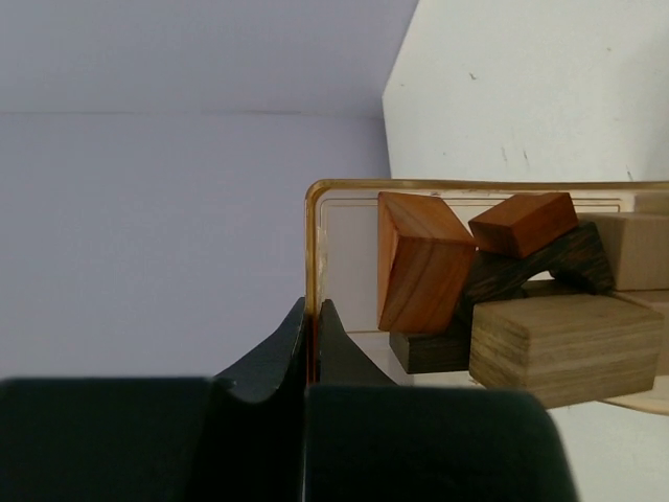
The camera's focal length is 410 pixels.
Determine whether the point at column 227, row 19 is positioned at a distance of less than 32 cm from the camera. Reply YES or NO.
NO
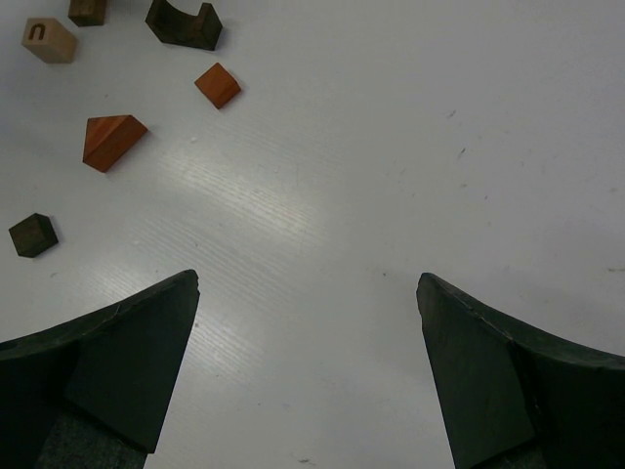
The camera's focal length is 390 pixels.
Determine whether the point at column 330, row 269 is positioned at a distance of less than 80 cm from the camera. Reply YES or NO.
YES
